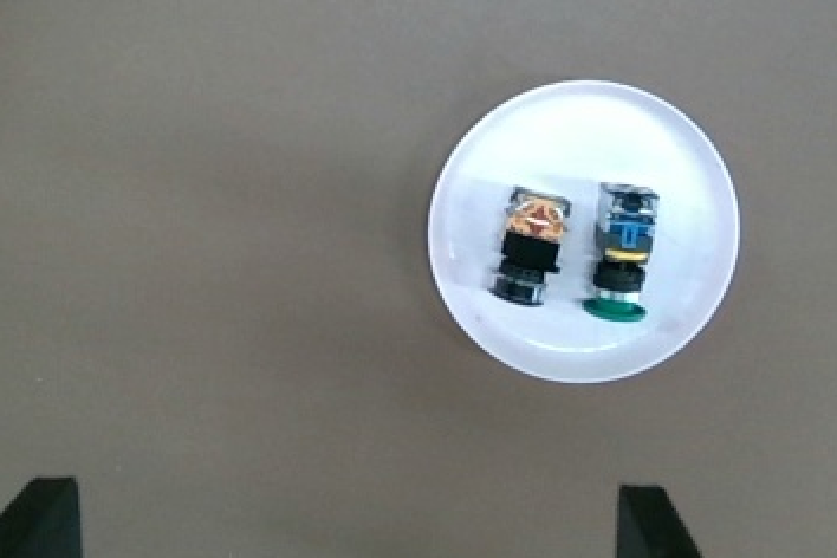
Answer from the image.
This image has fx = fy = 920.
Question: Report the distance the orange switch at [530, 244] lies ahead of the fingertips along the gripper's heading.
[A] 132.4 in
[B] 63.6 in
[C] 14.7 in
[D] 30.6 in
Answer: [C]

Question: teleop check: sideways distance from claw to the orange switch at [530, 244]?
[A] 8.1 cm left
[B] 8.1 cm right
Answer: [B]

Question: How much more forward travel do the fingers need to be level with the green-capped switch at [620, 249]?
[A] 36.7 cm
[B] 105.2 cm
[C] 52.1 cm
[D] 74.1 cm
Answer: [A]

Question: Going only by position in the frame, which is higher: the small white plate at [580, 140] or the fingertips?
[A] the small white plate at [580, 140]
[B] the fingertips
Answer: [A]

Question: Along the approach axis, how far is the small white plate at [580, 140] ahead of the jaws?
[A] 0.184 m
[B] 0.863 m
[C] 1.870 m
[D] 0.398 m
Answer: [D]

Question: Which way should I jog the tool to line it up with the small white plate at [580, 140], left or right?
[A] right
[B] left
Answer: [A]

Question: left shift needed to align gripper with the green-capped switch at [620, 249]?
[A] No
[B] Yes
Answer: [A]

